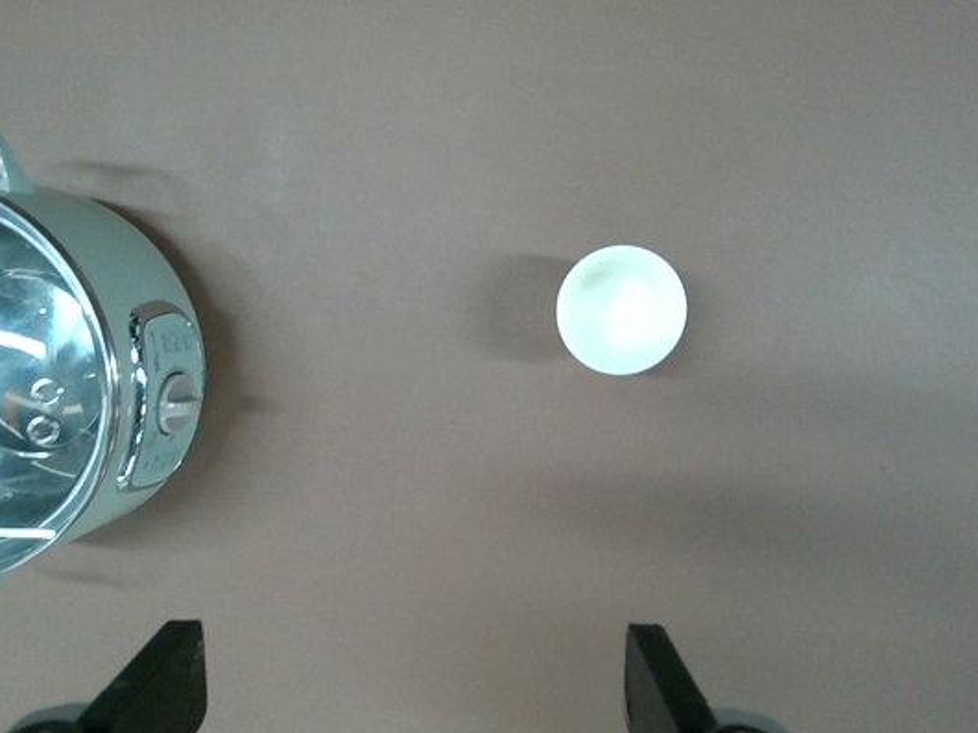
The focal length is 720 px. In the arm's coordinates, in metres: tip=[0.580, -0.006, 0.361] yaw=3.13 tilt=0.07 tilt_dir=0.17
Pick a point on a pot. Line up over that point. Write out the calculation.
Pot: pixel (34, 348)
Spot straight below the gripper: (481, 426)
Error right in the picture ≈ -0.305 m
Error up in the picture ≈ 0.064 m
Picture right, in the arm's axes = (cos(yaw), sin(yaw)) = (cos(3.13), sin(3.13)) = (-1.000, 0.012)
Picture up, in the arm's axes = (-sin(yaw), cos(yaw)) = (-0.012, -1.000)
Move = error right * picture right + error up * picture up = -0.305 * (-1.000, 0.012) + 0.064 * (-0.012, -1.000) = (0.304, -0.068) m
Target = tip + move = (0.580, -0.006) + (0.304, -0.068) = (0.884, -0.074) m
Distance to move = sqrt(0.304^2 + (-0.068)^2) = 0.312 m
Lined up to begin with (within 0.02 m)? 0.312 >= 0.02, so no
